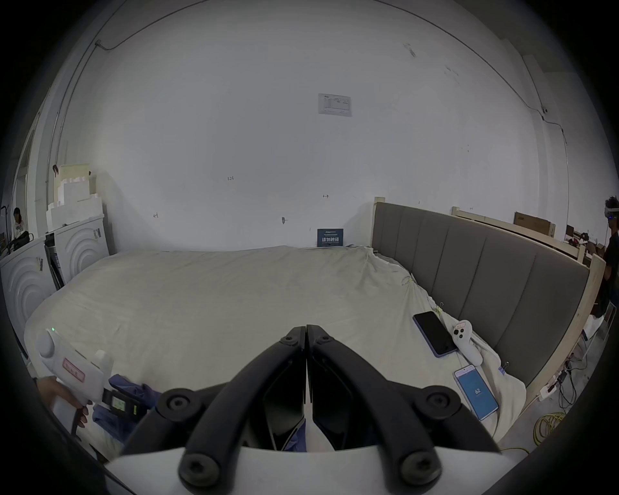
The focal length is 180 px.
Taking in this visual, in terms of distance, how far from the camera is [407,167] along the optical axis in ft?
3.73

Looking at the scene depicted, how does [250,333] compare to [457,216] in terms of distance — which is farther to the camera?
[457,216]

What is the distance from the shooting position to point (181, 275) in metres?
0.72

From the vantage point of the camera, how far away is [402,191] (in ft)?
3.89

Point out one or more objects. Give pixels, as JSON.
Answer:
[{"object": "white controller", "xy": [467, 342]}, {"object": "grey headboard", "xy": [485, 267]}]

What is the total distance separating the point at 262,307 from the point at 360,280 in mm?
397

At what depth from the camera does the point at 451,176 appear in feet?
3.87

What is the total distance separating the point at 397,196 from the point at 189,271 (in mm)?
1375

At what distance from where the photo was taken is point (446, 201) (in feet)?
4.08

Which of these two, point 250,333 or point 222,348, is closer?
point 222,348

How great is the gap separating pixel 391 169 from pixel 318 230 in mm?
677

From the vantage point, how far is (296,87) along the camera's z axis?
2.955 ft

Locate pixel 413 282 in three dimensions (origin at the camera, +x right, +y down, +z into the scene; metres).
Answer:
(0.396, 0.132, 0.624)

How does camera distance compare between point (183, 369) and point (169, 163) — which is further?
point (169, 163)

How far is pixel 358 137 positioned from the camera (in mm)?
1047

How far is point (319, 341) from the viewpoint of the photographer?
0.271 feet

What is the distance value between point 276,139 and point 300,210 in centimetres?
48.7

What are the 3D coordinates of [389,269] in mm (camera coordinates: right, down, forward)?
(353, 97, 762)
